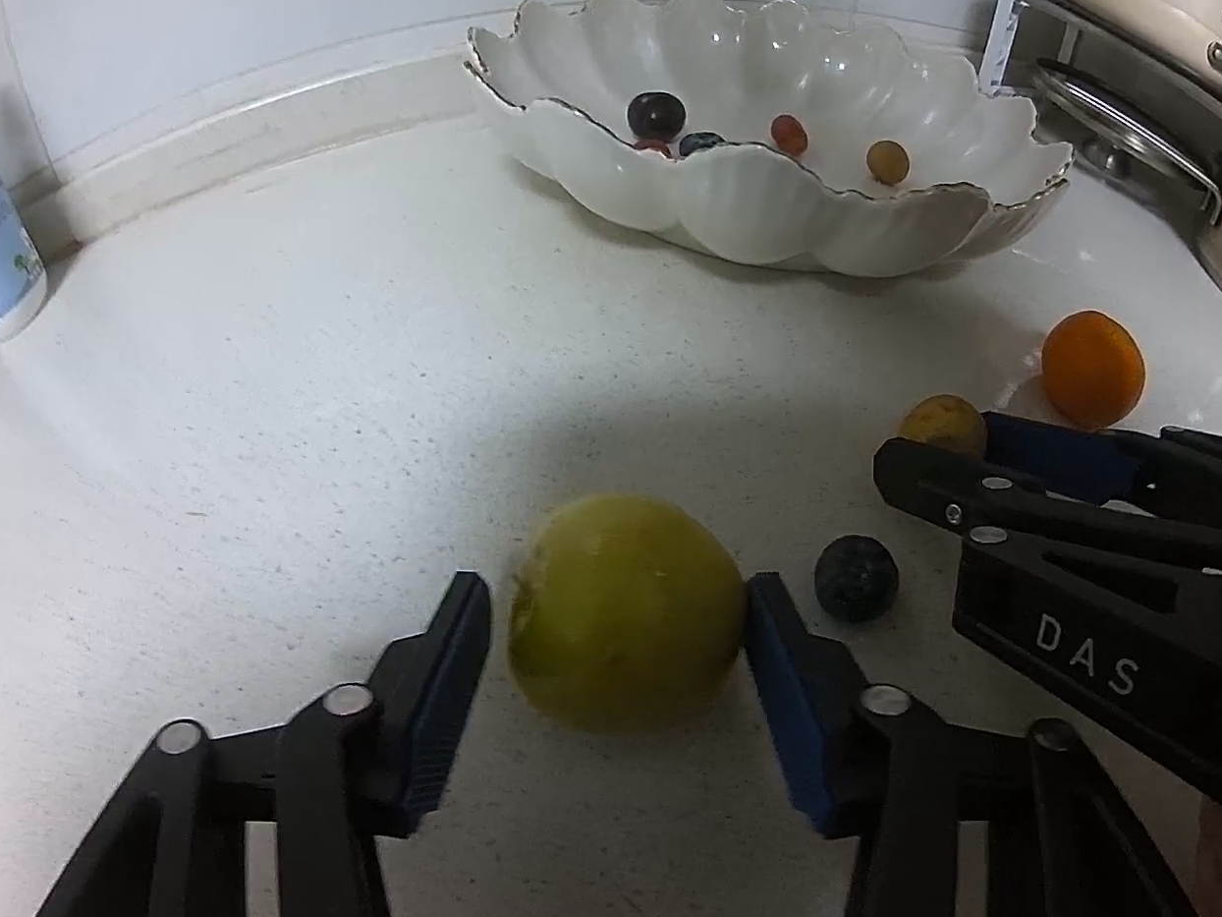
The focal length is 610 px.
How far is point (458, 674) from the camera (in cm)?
9.2
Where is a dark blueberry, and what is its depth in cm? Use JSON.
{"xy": [854, 577], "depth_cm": 13.4}
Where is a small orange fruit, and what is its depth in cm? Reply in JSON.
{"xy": [1093, 369], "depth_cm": 16.3}
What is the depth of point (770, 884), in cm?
9.9
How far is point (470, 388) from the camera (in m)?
0.19
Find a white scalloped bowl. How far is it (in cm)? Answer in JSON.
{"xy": [630, 49], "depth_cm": 31.0}
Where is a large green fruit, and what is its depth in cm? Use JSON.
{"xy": [630, 603], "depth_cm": 9.9}
